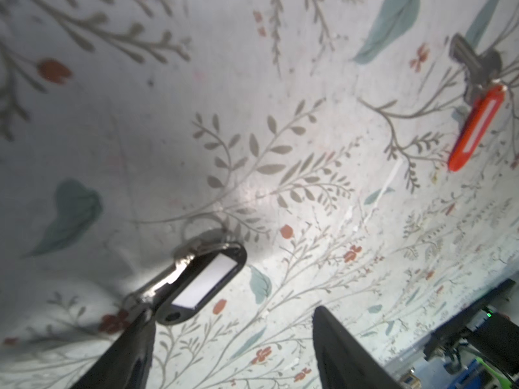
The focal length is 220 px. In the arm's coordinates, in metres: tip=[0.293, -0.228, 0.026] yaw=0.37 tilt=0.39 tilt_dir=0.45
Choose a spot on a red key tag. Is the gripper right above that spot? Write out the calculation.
Red key tag: pixel (485, 107)
Spot straight below the gripper: (219, 293)
Offset right in the image ≈ 0.159 m
Offset up in the image ≈ 0.076 m
Image right, in the arm's axes = (cos(yaw), sin(yaw)) = (cos(0.37), sin(0.37)) = (0.932, 0.362)
Image up, in the arm's axes = (-sin(yaw), cos(yaw)) = (-0.362, 0.932)
Move = offset right · image right + offset up · image up = 0.159 · (0.932, 0.362) + 0.076 · (-0.362, 0.932) = (0.121, 0.128) m
New position = tip + move = (0.293, -0.228) + (0.121, 0.128) = (0.414, -0.100) m
Distance to move = √(0.121² + 0.128²) = 0.176 m
Lined up (within 0.02 m)? 0.176 ≥ 0.02, so no
